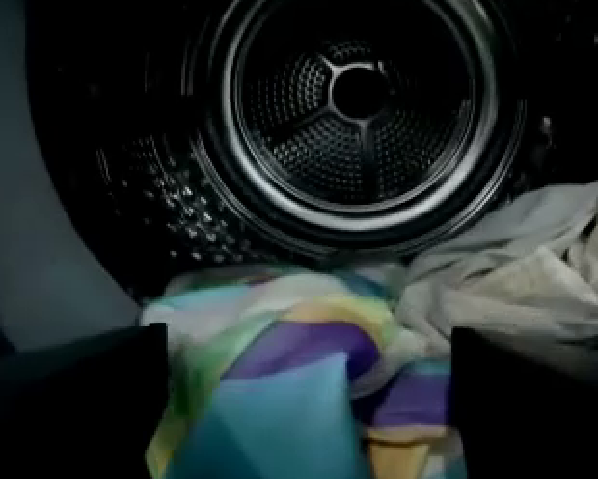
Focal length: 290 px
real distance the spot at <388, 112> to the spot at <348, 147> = 3.7 inches
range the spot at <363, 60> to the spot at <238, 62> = 8.5 inches
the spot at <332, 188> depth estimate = 19.6 inches
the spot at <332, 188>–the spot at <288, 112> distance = 6.0 inches
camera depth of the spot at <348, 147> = 18.8 inches
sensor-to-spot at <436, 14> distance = 14.3 inches
